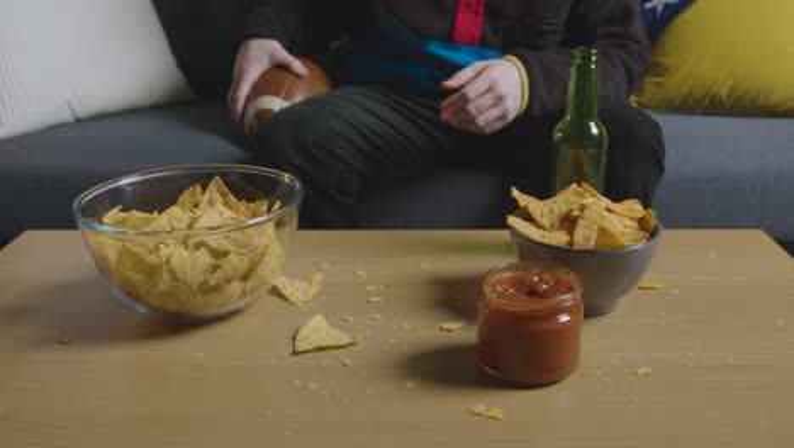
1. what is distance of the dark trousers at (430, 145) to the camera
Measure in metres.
1.728 metres.
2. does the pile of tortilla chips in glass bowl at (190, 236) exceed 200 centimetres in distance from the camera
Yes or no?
no
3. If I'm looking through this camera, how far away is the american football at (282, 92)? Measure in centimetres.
Estimated at 171.5 centimetres.
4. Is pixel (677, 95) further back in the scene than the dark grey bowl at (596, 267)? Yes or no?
yes
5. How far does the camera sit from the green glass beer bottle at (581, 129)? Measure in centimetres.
Roughly 123.1 centimetres.
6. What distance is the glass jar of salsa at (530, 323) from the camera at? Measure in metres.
It's roughly 1.004 metres from the lens.
